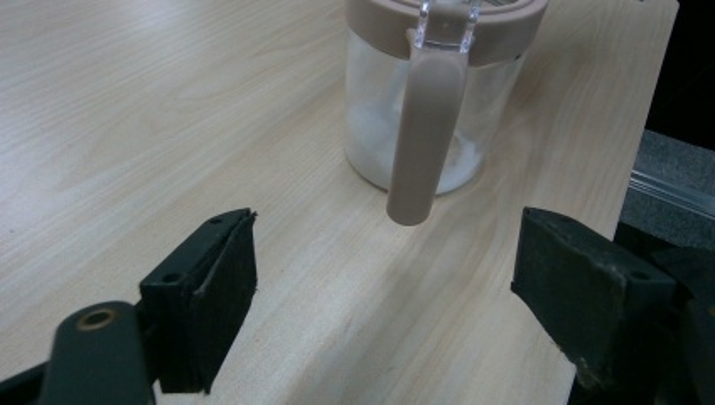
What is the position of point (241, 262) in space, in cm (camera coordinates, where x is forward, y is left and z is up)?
(8.9, 2.8, -1.4)

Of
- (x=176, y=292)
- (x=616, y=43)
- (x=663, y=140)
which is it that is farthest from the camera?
(x=663, y=140)

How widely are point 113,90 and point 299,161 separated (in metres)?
0.14

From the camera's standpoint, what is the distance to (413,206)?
14.5cm

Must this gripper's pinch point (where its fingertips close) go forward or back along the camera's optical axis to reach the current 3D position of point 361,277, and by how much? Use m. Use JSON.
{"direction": "forward", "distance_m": 0.049}

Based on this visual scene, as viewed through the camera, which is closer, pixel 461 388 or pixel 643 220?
pixel 461 388

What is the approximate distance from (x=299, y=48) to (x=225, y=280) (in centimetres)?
24.9

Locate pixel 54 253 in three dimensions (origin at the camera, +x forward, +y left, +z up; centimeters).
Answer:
(16.2, 13.5, -2.3)

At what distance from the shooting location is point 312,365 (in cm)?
13.7

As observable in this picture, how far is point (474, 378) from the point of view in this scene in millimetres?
137

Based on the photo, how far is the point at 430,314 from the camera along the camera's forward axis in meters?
0.15

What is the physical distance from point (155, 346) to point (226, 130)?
0.575 ft

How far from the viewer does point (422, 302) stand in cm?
15.6

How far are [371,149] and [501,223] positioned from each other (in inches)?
2.96

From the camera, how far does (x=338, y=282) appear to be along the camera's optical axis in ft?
0.53

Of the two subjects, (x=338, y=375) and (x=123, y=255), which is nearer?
(x=338, y=375)

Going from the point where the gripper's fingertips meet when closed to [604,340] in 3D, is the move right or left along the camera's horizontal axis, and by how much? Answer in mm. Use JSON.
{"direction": "right", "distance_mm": 36}

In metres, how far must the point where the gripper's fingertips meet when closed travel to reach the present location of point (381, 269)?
0.06

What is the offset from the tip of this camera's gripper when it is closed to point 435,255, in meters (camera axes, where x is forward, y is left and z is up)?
(0.057, -0.027, -0.017)

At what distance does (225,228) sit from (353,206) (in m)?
0.11

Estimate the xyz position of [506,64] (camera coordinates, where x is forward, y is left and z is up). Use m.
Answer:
(0.142, -0.058, 0.054)

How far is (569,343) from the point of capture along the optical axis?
0.08m

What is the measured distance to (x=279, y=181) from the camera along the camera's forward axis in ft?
0.64

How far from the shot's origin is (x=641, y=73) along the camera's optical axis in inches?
11.25

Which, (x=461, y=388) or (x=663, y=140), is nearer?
(x=461, y=388)

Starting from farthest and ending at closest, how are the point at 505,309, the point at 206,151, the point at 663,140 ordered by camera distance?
1. the point at 663,140
2. the point at 206,151
3. the point at 505,309

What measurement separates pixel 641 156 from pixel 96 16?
4.297ft
